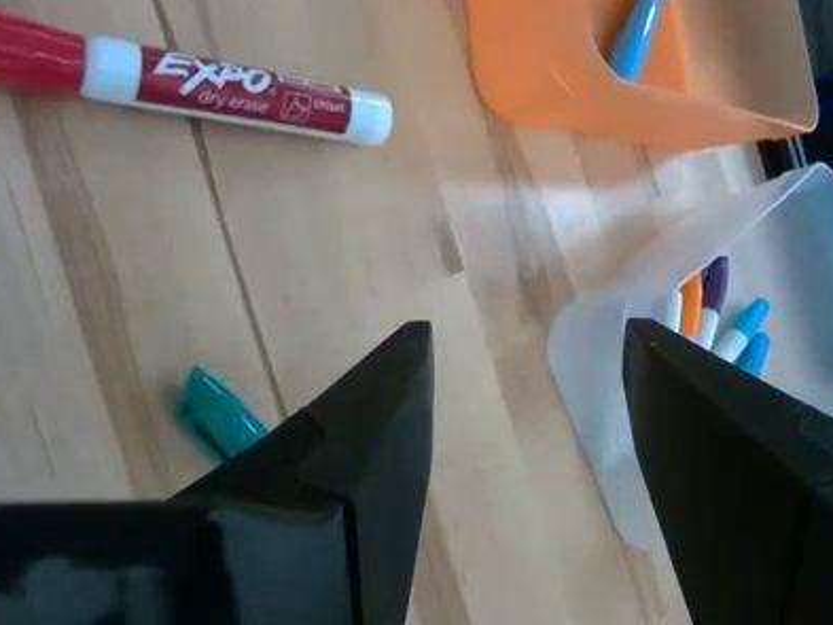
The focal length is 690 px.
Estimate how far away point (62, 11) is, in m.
0.186
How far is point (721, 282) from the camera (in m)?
0.366
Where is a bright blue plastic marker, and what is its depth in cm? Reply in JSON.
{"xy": [630, 54], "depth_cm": 33.9}
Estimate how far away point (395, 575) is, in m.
0.079
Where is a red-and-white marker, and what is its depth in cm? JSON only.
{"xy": [22, 54], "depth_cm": 16.5}
